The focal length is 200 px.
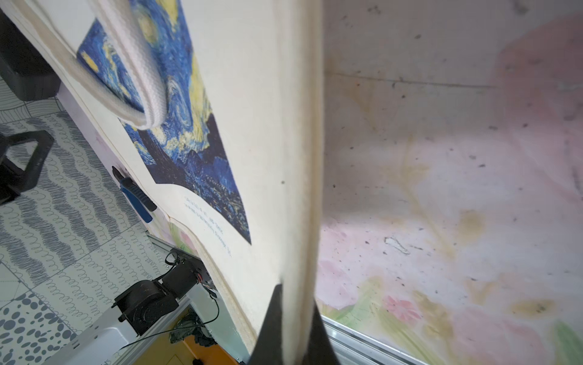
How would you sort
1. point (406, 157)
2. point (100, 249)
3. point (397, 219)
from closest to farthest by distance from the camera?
1. point (406, 157)
2. point (397, 219)
3. point (100, 249)

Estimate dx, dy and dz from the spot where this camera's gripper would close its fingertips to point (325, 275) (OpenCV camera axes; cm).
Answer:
(3.8, 4.4, 12.0)

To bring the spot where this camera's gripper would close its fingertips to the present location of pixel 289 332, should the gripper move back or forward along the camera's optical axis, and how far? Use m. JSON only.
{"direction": "back", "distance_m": 0.029}

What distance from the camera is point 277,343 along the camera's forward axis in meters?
0.062

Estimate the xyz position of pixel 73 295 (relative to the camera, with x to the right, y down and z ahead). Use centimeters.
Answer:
(-59.9, 30.3, 56.5)

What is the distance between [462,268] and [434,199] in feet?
0.164

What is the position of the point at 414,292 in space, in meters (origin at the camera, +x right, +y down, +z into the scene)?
(0.100, 0.084, 0.162)

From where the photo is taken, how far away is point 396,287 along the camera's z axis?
16.9 centimetres

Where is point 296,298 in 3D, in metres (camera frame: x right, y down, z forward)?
(0.003, 0.041, 0.075)

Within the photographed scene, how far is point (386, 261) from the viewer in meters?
0.162

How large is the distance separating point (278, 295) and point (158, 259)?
830 mm

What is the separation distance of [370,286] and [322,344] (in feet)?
0.484

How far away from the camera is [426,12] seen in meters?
0.088

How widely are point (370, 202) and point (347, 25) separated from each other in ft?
0.334

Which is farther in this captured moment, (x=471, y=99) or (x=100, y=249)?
(x=100, y=249)

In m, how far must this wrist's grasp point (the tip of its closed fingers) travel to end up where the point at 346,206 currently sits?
0.083

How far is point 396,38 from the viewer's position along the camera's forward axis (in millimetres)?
97

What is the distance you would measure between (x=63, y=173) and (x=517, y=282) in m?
0.868

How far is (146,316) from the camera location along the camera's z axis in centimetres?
40.5

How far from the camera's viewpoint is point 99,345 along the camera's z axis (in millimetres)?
367

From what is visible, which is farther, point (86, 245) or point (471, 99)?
point (86, 245)

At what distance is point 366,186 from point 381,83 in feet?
0.202

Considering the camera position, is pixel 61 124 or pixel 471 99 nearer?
pixel 471 99

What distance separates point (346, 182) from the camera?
0.489ft

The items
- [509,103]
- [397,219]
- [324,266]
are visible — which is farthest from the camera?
[324,266]

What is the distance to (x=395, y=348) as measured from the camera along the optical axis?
0.209m

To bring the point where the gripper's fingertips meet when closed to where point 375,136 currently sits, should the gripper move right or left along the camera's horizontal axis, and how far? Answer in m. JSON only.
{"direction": "right", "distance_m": 0.052}
